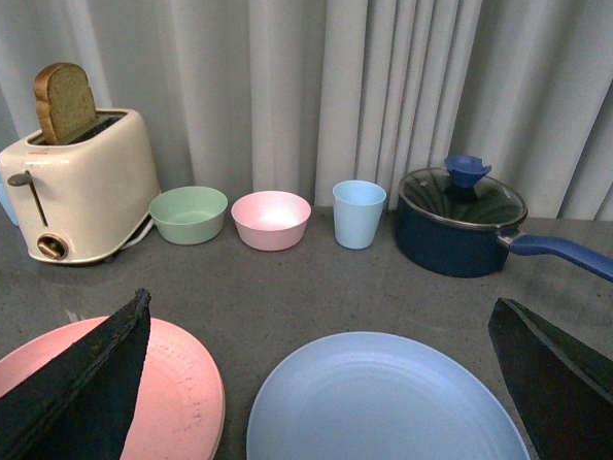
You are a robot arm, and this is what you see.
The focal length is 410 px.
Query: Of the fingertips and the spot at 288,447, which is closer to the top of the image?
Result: The fingertips are nearer the top of the image than the spot at 288,447.
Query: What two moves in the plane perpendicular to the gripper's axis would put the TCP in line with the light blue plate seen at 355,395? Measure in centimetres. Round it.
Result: The gripper should go 6 centimetres right and 27 centimetres down.
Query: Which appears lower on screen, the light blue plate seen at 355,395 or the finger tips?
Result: The light blue plate seen at 355,395 is lower in the shot.
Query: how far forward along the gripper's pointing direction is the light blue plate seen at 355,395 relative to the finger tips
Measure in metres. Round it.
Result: Roughly 0.17 metres.
